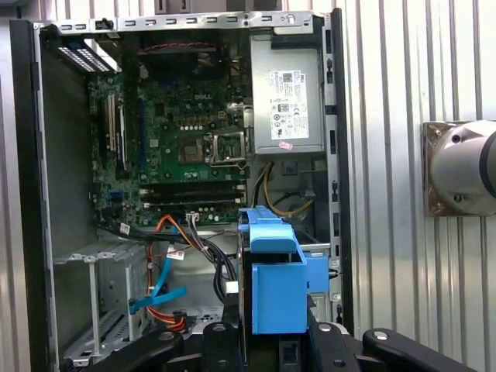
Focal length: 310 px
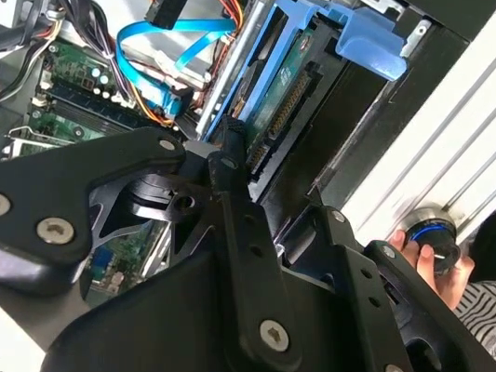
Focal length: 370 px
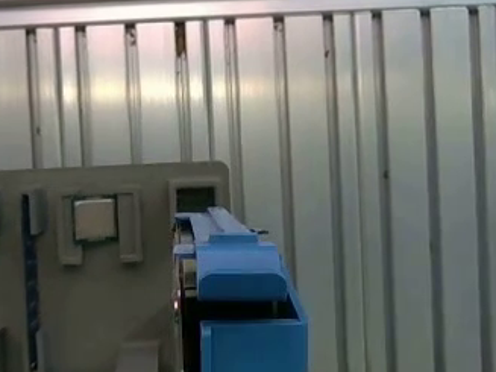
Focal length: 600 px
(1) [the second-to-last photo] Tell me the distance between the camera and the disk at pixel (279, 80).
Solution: 14.0 centimeters
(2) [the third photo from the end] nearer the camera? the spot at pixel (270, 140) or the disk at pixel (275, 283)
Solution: the disk at pixel (275, 283)
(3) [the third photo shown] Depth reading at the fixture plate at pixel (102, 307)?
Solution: 47.2 centimeters
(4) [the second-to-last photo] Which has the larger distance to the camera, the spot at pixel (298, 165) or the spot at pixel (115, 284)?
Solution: the spot at pixel (115, 284)
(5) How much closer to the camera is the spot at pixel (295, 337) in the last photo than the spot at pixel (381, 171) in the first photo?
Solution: 40.1 centimeters
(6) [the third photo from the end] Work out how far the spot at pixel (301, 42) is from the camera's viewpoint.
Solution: 34.4 centimeters
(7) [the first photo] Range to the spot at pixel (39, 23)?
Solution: 33.6 centimeters
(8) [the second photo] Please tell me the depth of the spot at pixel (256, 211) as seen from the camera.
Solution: 9.6 centimeters
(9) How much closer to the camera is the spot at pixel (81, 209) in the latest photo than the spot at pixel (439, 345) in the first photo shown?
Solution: 6.9 centimeters
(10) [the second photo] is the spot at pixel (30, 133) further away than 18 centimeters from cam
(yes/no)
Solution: yes
